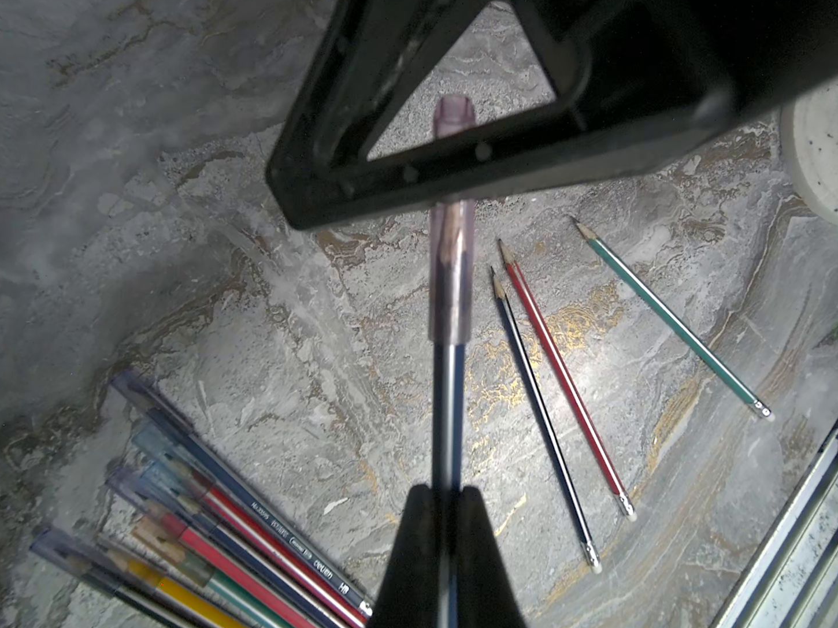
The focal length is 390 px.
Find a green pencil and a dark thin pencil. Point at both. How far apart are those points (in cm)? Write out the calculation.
Green pencil: pixel (592, 237), depth ≈ 24.4 cm
Dark thin pencil: pixel (500, 290), depth ≈ 23.5 cm
Difference in the image plane ≈ 6.7 cm
Depth difference = 24.4 − 23.5 = 0.9 cm
Distance = √(difference in the image plane² + depth difference²) = √(6.7² + 0.9²) = 6.8 cm
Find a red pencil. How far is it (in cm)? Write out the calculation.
Pixel: (507, 255)
Opposite edges: (498, 240), (632, 520)
Size in the image = √((632 − 498)² + (520 − 240)²) = 310 px
Real size ≈ 18.3 cm
Depth = focal length × real size / size in the image = 390 × 18.3 / 310 = 23.0 cm
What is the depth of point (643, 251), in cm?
25.3
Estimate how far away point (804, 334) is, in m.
0.270
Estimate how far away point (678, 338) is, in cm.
25.6
